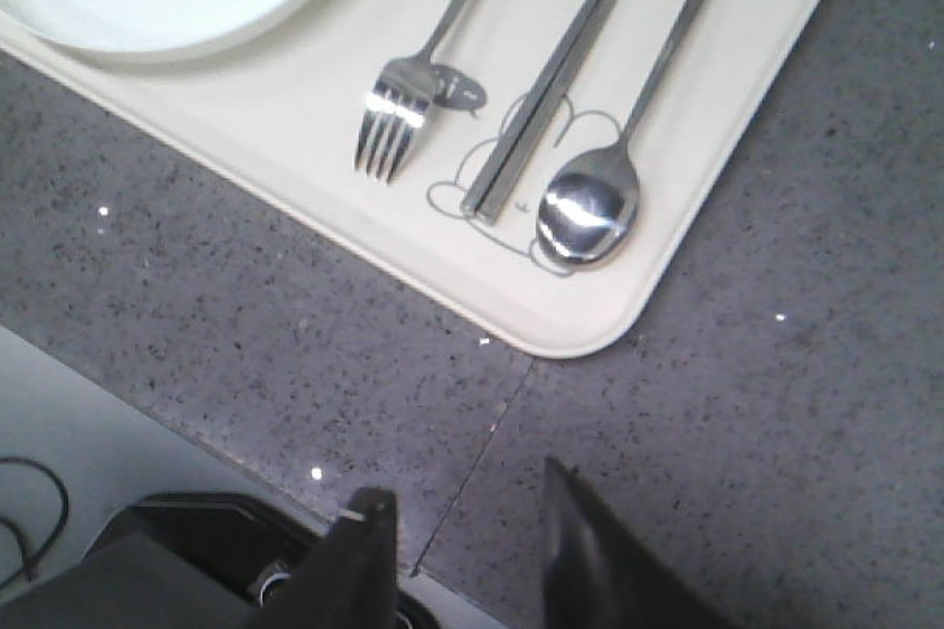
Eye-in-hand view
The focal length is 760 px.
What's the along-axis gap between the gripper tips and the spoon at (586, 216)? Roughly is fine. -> 0.19 m.
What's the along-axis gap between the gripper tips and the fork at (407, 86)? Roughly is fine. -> 0.22 m.
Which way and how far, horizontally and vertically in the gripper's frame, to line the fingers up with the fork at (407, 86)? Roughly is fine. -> 0.03 m to the left; 0.06 m up.
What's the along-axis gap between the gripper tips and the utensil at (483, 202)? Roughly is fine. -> 0.21 m.
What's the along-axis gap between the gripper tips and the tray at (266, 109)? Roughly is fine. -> 0.23 m.
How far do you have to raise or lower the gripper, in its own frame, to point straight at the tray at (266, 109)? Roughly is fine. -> 0.05 m up.
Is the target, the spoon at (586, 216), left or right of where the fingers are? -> Right.
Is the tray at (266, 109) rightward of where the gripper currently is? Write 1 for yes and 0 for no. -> 0
